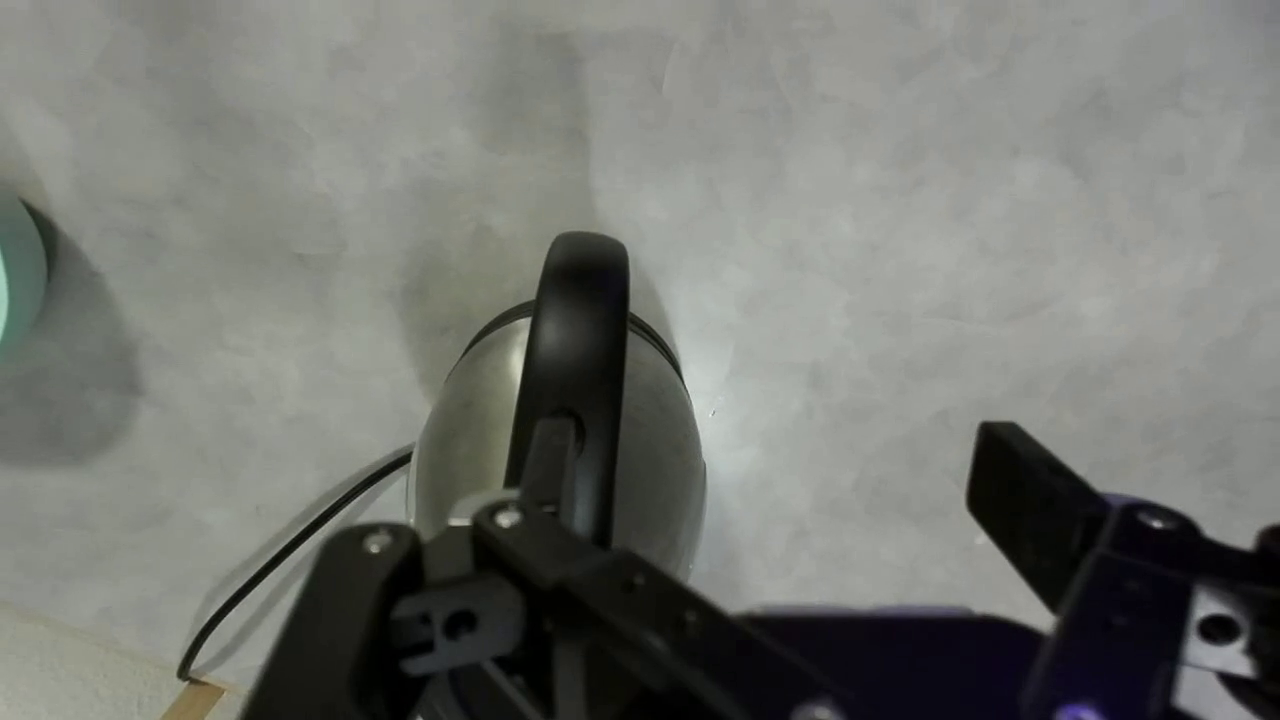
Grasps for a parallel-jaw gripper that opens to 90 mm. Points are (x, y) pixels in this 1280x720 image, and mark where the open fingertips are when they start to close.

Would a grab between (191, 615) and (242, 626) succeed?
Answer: Yes

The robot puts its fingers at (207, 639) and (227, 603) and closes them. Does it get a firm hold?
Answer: No

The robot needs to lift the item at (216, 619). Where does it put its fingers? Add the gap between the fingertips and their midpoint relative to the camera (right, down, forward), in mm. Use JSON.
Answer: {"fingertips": [[199, 607], [234, 629]], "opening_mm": 29, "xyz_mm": [-311, 187, 537]}

